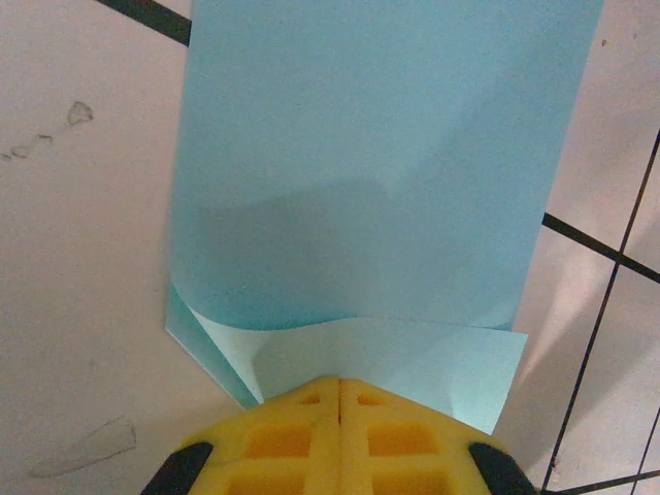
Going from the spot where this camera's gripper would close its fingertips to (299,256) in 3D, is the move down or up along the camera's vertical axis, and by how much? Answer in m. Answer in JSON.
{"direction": "up", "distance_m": 0.033}

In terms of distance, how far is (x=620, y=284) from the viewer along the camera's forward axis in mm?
162

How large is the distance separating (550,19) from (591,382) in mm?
138

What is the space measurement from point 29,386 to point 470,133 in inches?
4.09

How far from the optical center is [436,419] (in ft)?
0.23

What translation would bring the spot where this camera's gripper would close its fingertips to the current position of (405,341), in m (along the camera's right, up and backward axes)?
(0.018, 0.011, -0.009)

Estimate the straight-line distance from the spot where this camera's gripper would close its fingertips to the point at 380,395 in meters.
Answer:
0.02

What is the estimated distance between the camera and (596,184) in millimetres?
138

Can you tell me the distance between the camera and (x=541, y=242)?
0.13 metres

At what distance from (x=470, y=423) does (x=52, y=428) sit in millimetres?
108

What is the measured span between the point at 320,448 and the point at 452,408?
6.8 cm

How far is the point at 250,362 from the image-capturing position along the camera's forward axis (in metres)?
0.08

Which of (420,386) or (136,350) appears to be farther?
(420,386)

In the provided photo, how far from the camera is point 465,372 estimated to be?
11.8 cm

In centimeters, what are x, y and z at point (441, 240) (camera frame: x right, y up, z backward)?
(2.9, 0.2, -10.4)

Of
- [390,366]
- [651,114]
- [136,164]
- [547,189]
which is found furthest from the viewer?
[651,114]

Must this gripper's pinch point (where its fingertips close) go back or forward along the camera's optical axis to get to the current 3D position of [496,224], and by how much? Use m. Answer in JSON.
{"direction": "forward", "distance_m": 0.020}

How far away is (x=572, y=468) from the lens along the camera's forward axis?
0.17m

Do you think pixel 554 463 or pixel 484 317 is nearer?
pixel 484 317

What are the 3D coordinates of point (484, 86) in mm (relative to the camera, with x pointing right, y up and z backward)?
(39, 41, -101)

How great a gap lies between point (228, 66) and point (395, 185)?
0.142 feet

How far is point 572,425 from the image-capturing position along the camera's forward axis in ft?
0.54

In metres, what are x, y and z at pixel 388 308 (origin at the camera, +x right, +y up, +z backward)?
(0.014, -0.014, -0.098)

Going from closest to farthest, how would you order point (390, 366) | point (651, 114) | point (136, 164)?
point (136, 164)
point (390, 366)
point (651, 114)

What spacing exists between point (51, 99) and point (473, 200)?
93 millimetres

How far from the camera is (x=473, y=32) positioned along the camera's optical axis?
0.10 m

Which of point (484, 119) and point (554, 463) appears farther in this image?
point (554, 463)
